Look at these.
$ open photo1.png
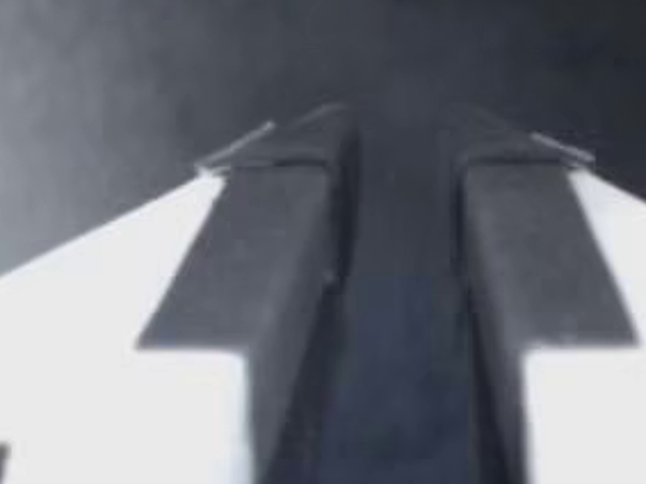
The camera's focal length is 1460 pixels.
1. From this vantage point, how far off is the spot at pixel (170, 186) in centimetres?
30.2 centimetres
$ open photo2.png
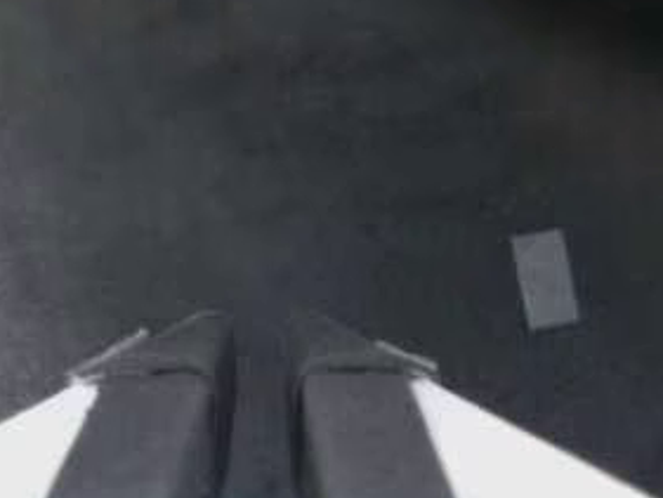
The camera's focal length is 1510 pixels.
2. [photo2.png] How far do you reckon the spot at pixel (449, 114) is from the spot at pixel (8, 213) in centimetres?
9.1 centimetres
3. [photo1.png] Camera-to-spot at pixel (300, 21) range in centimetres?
30.4 centimetres
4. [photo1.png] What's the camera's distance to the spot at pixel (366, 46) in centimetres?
30.1 centimetres
